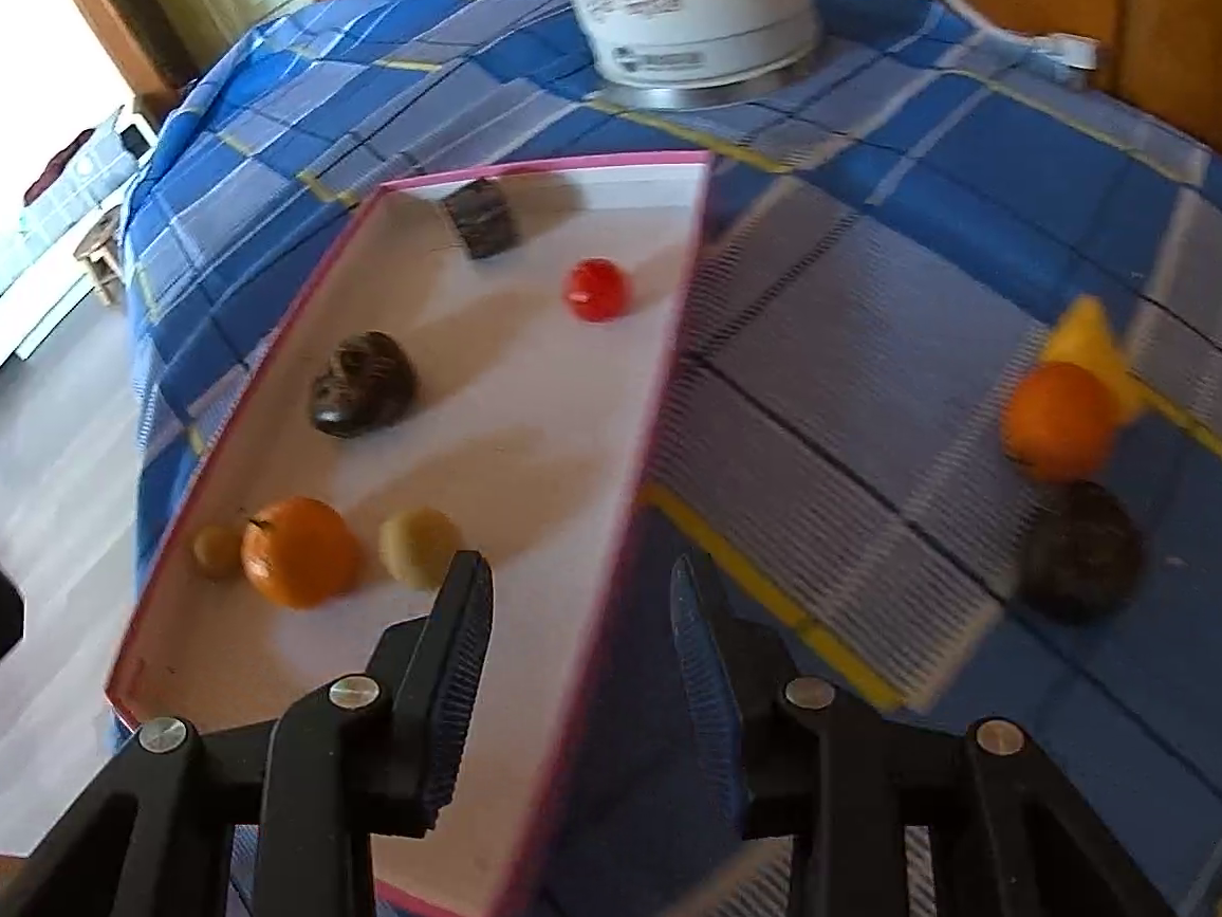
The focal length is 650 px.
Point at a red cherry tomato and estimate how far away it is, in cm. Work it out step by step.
Location: (596, 289)
Opposite edges: (563, 290), (628, 290)
Apparent size = 628 - 563 = 65 px
True size ≈ 2.5 cm
Distance from the camera = focal length × true size / apparent size = 650 × 2.5 / 65 = 25.0 cm
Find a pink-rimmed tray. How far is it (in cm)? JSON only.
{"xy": [526, 437], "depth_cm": 24.1}
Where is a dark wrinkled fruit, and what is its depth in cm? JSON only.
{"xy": [1084, 551], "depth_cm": 14.0}
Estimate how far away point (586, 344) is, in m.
0.259
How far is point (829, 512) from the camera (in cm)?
19.4
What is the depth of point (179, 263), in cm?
45.8
